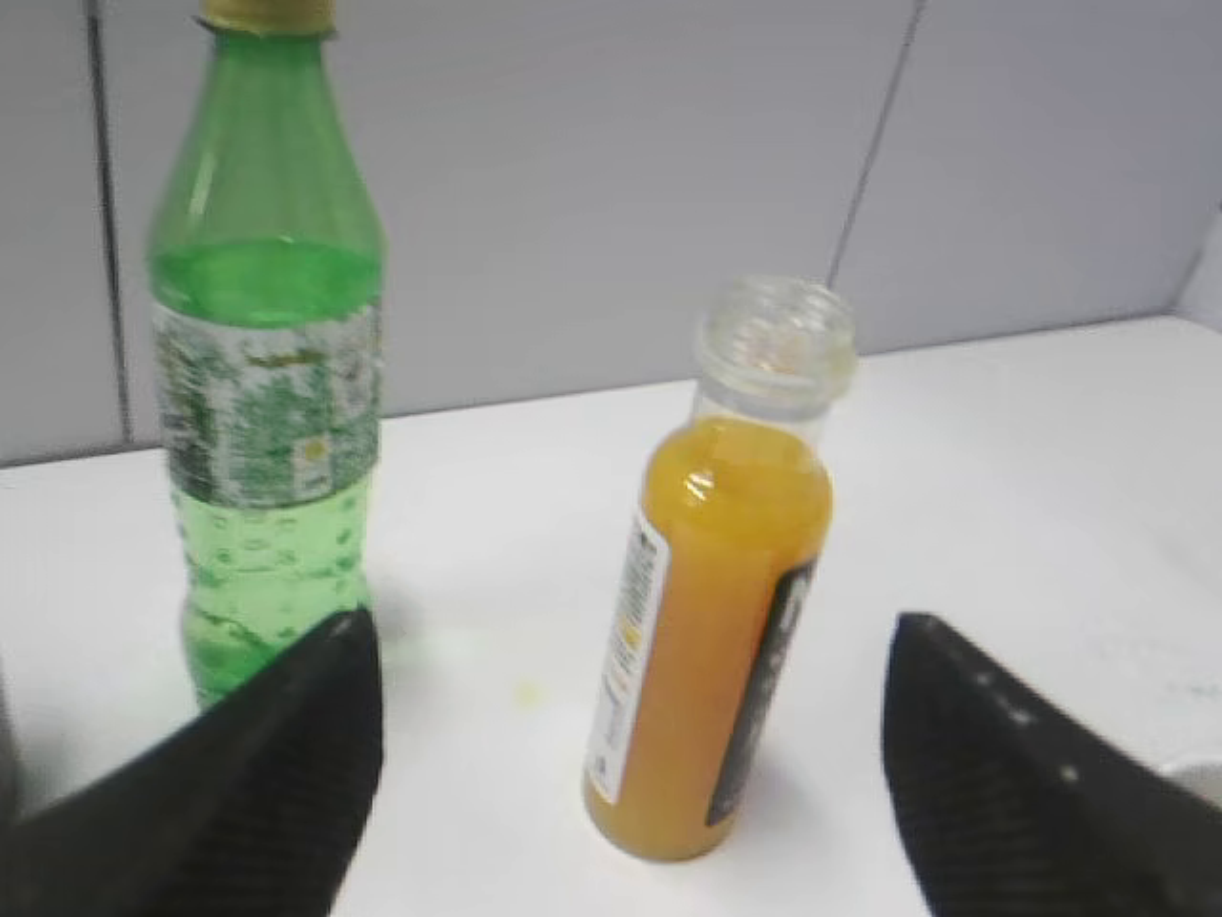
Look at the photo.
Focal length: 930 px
> Jaw opening for the juice at pixel <711, 650>?
4.9 cm.
> Let me check the distance from the green bottle at pixel <270, 383> to the juice at pixel <711, 650>.
14.0 cm.
> distance camera the green bottle at pixel <270, 383>
25.6 cm.
> From this vantage point, how far off is the juice at pixel <711, 650>?
25.0 cm.
